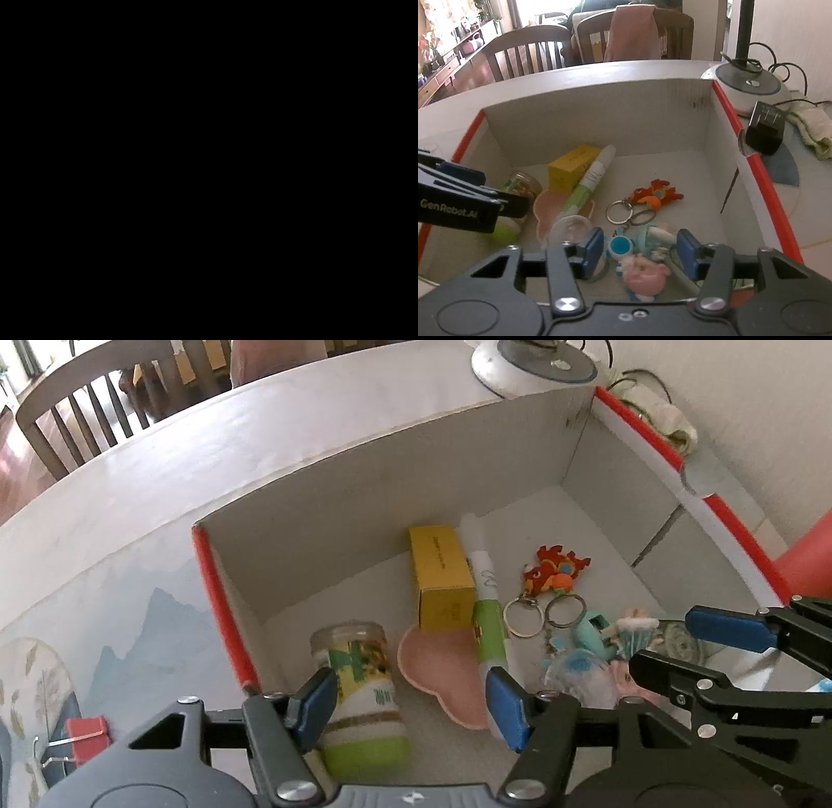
The black adapter at pixel (765, 133) is farther from the camera than the pink pig keychain at pixel (646, 274) by 10.1 cm.
Along the camera's viewing axis, the cloth at pixel (818, 133) is 30.4 cm out.
The z-distance from the camera to the spot at (631, 233) is 24.7 cm.
